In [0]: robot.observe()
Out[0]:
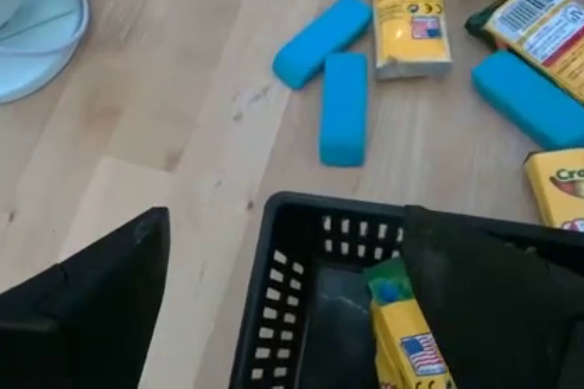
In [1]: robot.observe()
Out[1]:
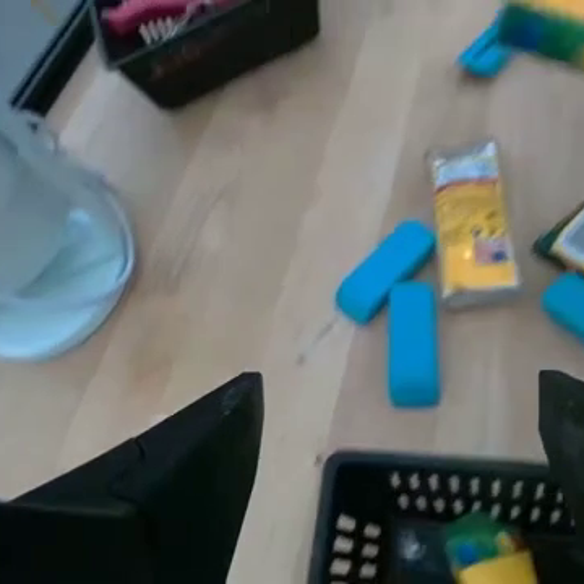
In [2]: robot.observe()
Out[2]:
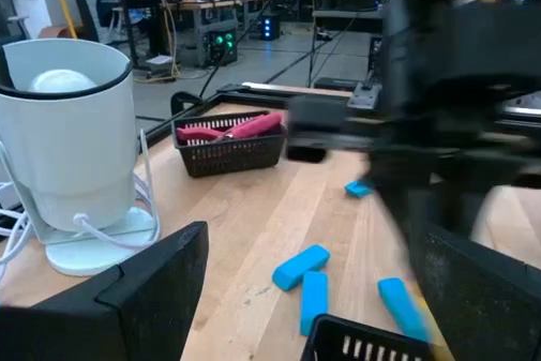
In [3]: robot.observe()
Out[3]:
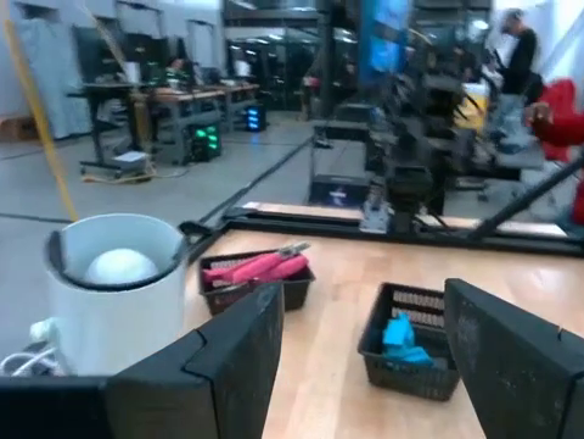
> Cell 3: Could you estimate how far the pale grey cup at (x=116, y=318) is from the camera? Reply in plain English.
The pale grey cup at (x=116, y=318) has a depth from the camera of 30.8 centimetres.
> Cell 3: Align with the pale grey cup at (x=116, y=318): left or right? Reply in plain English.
To grasp the pale grey cup at (x=116, y=318), the jaws have to slide left.
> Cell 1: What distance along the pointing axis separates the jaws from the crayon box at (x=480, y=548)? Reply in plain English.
Counting only the direction the gripper points, the crayon box at (x=480, y=548) is ahead of the jaw tips by 4.9 centimetres.
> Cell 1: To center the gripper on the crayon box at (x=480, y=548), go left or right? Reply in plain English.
Aligning the TCP with the crayon box at (x=480, y=548) requires a shift to the right.
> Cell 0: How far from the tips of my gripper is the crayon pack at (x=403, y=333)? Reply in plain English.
The gap from the gripper tips to the crayon pack at (x=403, y=333) is around 8.6 centimetres.
